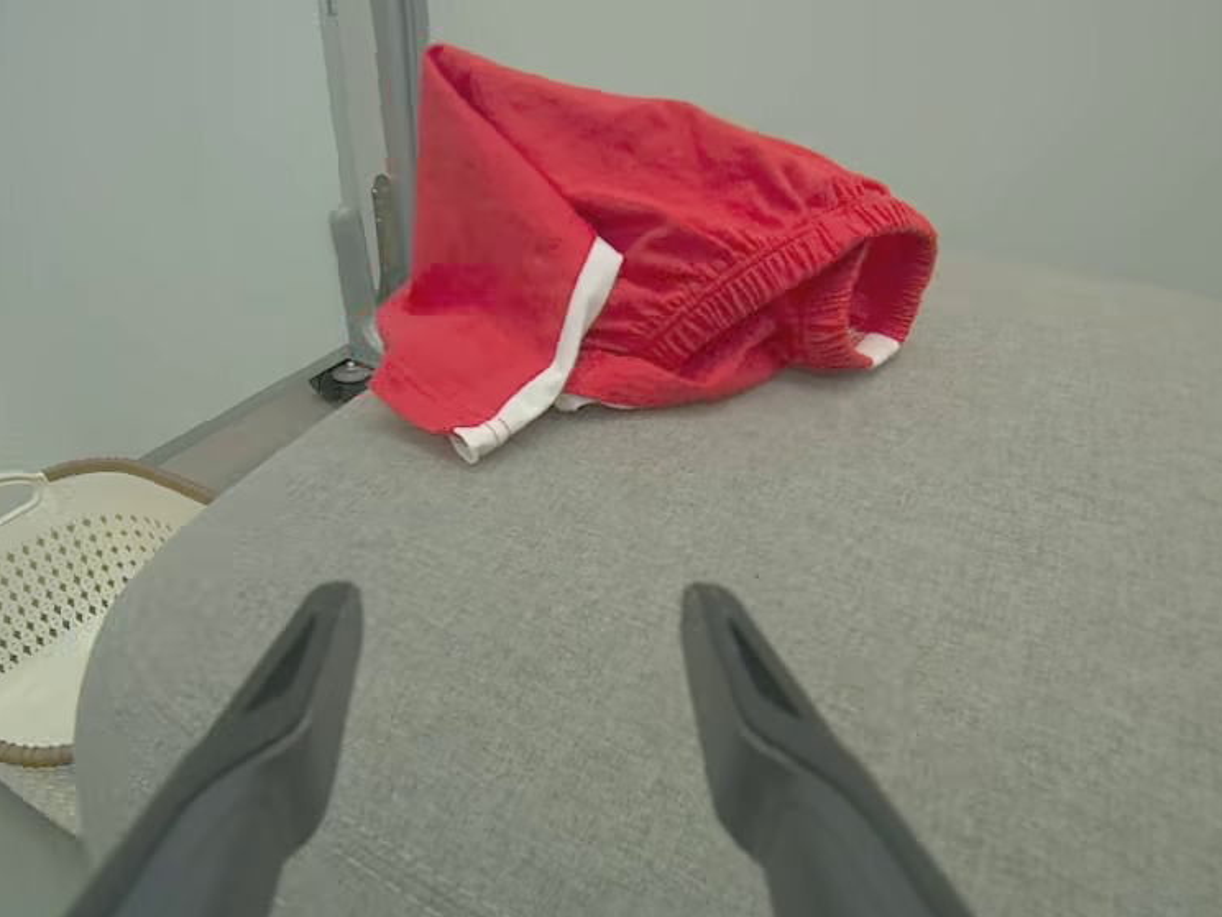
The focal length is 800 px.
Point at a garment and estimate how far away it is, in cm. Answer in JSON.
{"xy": [661, 257], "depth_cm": 29.0}
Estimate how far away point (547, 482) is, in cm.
28.3
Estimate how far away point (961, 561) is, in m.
0.240
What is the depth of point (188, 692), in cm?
24.5
